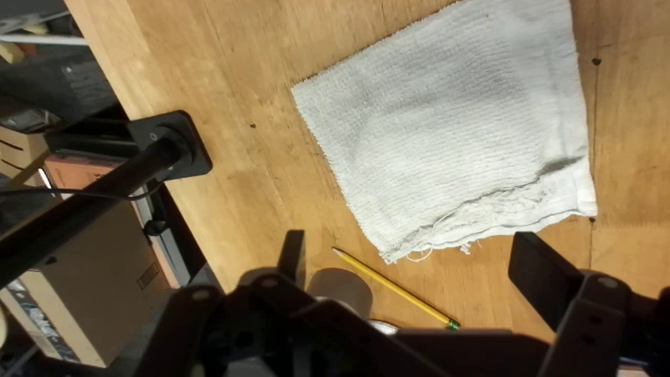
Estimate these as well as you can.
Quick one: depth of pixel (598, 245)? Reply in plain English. Pixel (598, 245) lies at roughly 36.4 cm from the camera.
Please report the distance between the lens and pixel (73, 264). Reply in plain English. Pixel (73, 264) is at a depth of 88.2 cm.
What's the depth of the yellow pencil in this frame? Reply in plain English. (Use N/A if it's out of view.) The distance from the camera to the yellow pencil is 45.6 cm.
